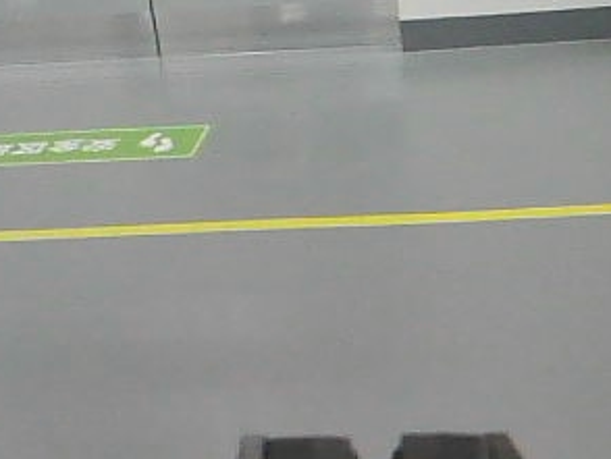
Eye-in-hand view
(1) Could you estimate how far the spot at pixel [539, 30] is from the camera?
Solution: Maybe 350.0 centimeters.
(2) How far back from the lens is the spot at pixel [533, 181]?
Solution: Around 242.4 centimeters.
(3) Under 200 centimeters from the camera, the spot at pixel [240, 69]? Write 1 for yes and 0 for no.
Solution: 0
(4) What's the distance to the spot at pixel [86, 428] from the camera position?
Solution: The camera is 170.7 centimeters from the spot at pixel [86, 428].
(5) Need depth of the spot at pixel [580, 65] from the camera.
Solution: The spot at pixel [580, 65] sits about 319.7 centimeters away.
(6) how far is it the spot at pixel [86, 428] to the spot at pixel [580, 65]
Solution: Around 210.1 centimeters.
